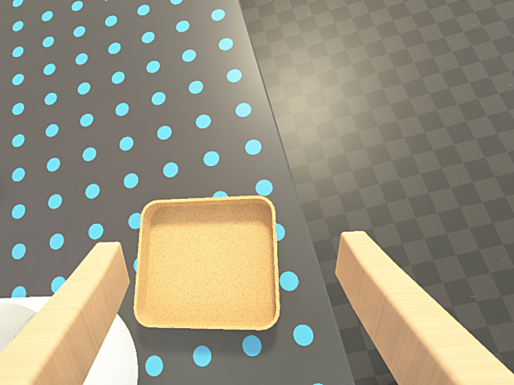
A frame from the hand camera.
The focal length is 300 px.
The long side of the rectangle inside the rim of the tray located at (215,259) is 0.108 m.
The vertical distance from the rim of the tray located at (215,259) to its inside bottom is 0.016 m.
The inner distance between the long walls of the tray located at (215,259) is 0.095 m.
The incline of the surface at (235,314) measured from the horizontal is 0 degrees.
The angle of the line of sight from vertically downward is 16 degrees.
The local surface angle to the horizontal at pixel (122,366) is 87 degrees.
